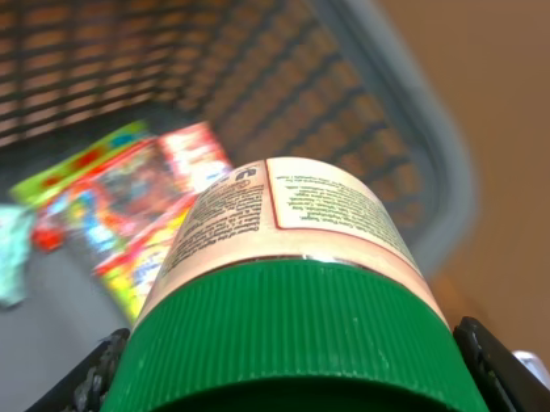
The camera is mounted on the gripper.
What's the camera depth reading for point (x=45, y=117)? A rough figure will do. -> 383 millimeters.
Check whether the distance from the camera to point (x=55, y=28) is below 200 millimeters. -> no
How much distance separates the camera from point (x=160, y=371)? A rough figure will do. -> About 63 millimeters from the camera.
